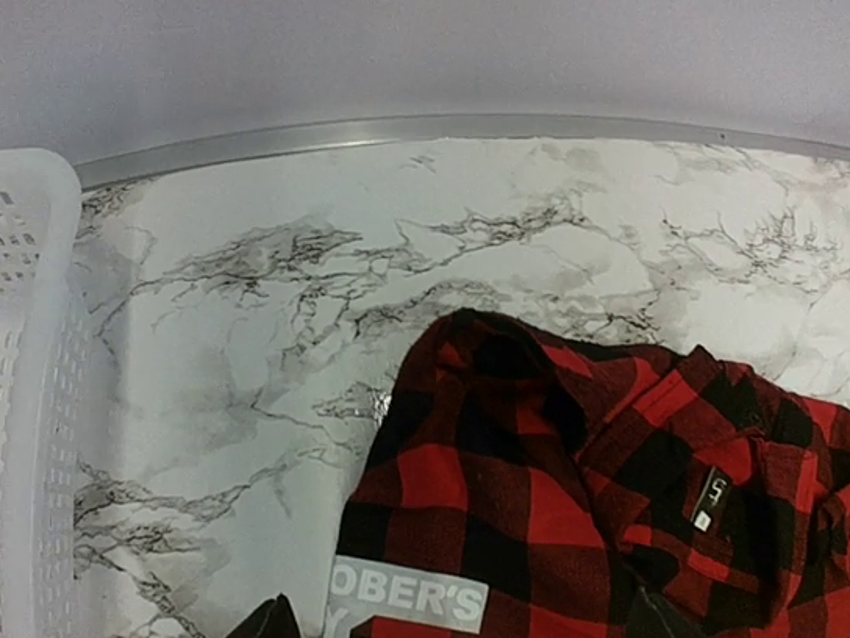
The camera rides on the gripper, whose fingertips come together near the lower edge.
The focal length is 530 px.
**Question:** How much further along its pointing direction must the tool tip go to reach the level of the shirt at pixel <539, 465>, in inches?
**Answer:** 5.3in.

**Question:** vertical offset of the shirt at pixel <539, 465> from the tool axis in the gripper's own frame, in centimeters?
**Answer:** 6.0cm down.

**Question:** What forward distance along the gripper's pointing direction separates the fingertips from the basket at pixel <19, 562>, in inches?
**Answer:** 0.7in.

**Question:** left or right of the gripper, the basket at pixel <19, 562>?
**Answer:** Left.

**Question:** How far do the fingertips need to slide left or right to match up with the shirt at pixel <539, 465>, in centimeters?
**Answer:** 3.7cm right.

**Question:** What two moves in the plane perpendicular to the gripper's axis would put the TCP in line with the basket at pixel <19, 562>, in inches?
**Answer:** 5.6in left, then 0.9in down.

